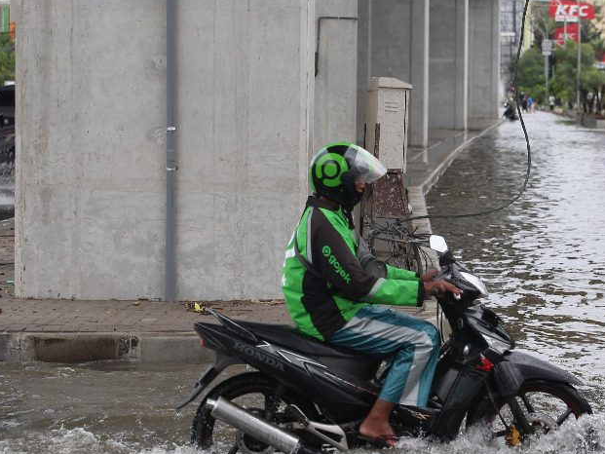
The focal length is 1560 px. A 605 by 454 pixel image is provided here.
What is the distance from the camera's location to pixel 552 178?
2955 centimetres

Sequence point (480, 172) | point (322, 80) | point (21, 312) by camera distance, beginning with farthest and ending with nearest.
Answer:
1. point (480, 172)
2. point (322, 80)
3. point (21, 312)

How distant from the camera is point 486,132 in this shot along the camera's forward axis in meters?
54.6

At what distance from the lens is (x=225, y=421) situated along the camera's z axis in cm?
702

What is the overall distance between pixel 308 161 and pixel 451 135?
33571mm

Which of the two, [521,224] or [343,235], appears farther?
[521,224]

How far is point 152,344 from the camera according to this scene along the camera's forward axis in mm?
10153

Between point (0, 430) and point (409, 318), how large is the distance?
7.55ft

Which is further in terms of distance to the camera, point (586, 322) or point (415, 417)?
point (586, 322)

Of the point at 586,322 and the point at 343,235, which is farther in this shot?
the point at 586,322

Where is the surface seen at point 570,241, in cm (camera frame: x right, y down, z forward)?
(309, 16, 1779)

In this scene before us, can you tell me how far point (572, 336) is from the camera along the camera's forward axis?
11.2 m

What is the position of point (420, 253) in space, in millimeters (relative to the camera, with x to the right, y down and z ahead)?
(942, 214, 12424)

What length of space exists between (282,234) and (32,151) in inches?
76.8

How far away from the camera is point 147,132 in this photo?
1175 cm

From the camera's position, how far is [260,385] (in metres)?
7.14

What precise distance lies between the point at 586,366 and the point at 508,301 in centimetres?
286

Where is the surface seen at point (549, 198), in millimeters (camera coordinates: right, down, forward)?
(3905, -456, 24395)

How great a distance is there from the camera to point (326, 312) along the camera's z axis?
23.1 ft

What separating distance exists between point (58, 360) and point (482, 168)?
23.7 meters

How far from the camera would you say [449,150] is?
39.9m

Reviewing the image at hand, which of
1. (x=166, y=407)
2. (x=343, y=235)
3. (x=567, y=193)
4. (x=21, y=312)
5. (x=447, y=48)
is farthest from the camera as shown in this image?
(x=447, y=48)

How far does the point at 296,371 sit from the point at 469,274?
0.90 m
